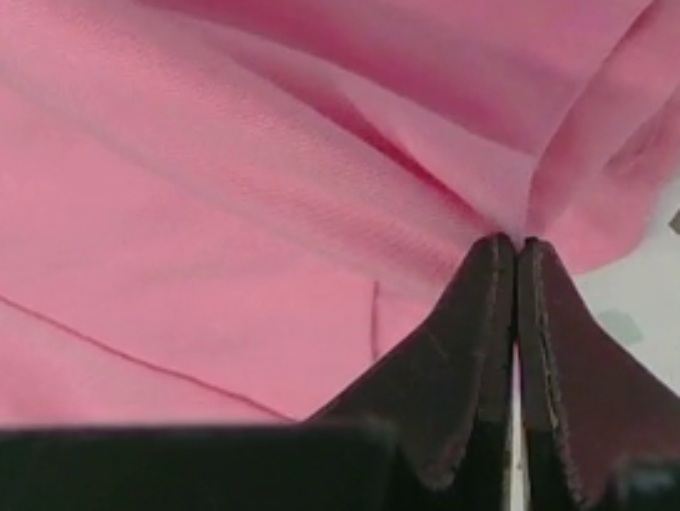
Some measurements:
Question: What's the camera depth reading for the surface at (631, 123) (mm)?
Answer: approximately 199 millimeters

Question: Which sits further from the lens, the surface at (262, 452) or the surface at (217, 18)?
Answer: the surface at (217, 18)

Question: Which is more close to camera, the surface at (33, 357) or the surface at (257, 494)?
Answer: the surface at (257, 494)

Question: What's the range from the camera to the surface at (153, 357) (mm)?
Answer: approximately 305 millimeters

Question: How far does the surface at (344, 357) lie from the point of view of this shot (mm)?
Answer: approximately 284 millimeters

